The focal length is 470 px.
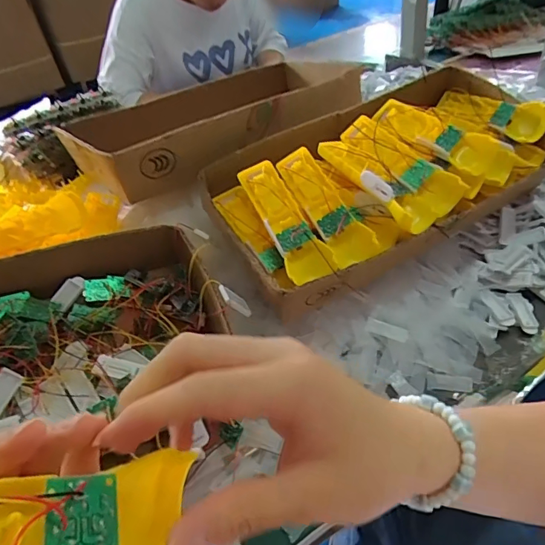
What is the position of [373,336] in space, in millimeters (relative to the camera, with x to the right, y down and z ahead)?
(118, 75, 546)

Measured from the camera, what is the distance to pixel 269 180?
21.25 inches

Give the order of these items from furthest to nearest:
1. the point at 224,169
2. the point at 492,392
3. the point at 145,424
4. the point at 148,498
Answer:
the point at 224,169
the point at 492,392
the point at 148,498
the point at 145,424

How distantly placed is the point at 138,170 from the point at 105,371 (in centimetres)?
25.7

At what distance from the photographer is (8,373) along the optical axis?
0.447 meters

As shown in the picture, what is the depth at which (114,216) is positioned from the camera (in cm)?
64.0

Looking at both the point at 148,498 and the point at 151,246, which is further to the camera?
the point at 151,246

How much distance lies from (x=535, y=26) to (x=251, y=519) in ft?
5.681

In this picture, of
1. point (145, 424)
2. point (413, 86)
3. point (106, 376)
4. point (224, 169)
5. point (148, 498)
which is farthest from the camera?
point (413, 86)

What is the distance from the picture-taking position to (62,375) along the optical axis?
0.468 meters

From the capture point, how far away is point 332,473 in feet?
0.593

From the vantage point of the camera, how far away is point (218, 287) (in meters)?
0.488

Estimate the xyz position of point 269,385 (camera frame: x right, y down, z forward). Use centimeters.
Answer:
(-0.1, 4.4, 18.2)

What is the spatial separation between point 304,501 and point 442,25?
5.176ft

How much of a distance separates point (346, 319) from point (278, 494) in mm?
385

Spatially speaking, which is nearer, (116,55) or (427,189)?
(427,189)

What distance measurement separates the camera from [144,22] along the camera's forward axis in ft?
3.628

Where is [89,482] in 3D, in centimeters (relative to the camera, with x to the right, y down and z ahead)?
(-6.8, 7.9, 17.7)

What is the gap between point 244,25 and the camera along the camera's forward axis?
1.254 metres

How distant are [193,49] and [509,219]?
91.5cm

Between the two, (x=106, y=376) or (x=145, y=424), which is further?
(x=106, y=376)

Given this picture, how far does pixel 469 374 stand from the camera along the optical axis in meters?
0.521

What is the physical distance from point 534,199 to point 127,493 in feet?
2.010
